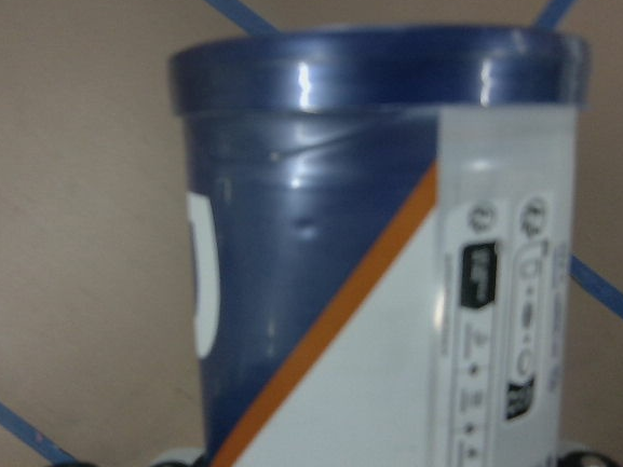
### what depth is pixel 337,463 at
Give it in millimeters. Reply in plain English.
It's roughly 100 millimeters from the lens.

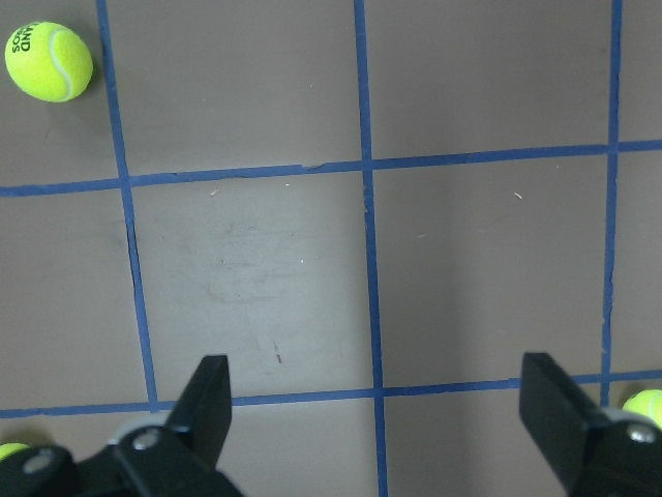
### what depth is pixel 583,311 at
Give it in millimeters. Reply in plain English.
It's roughly 498 millimeters from the lens.

